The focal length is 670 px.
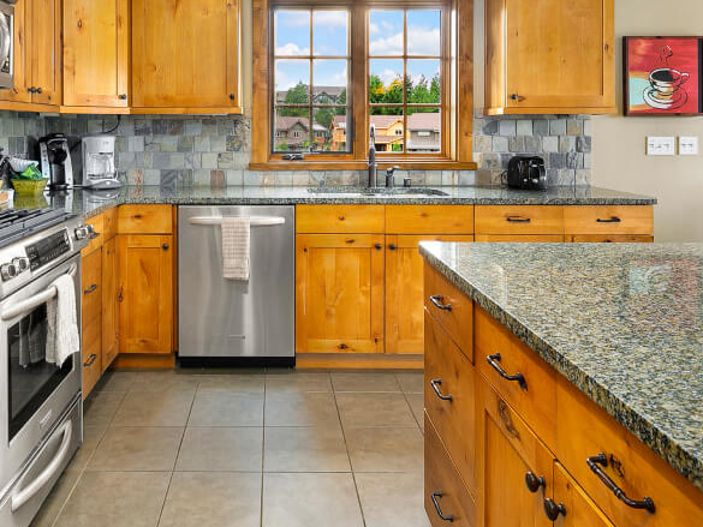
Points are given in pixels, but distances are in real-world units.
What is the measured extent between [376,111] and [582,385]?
11.1ft

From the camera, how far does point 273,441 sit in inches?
106

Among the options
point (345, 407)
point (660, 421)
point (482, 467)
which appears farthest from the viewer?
point (345, 407)

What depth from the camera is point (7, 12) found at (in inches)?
90.0

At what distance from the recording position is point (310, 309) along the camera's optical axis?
11.6 ft

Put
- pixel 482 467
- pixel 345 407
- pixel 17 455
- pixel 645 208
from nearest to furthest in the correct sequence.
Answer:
pixel 482 467, pixel 17 455, pixel 345 407, pixel 645 208

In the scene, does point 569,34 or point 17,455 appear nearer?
point 17,455

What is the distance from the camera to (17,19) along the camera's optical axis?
2.64 metres

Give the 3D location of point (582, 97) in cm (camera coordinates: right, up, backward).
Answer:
(127, 93, -382)

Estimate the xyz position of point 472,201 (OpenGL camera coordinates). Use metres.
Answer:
(0.61, 0.33, -3.50)

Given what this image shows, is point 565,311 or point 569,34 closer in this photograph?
point 565,311

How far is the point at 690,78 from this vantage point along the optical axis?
420 centimetres

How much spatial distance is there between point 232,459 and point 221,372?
99 cm

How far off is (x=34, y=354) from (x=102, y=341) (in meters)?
1.14

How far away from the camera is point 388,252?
11.6 ft

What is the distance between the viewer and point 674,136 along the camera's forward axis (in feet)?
14.1

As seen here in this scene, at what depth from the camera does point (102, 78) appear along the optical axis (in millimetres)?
3348

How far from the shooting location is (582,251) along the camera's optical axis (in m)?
1.91

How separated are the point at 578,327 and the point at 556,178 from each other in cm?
328

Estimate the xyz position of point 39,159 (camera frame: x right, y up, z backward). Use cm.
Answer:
(-176, 58, -354)

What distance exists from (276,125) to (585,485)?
338cm

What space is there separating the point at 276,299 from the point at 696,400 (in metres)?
2.75

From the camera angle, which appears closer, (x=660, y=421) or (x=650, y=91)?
(x=660, y=421)
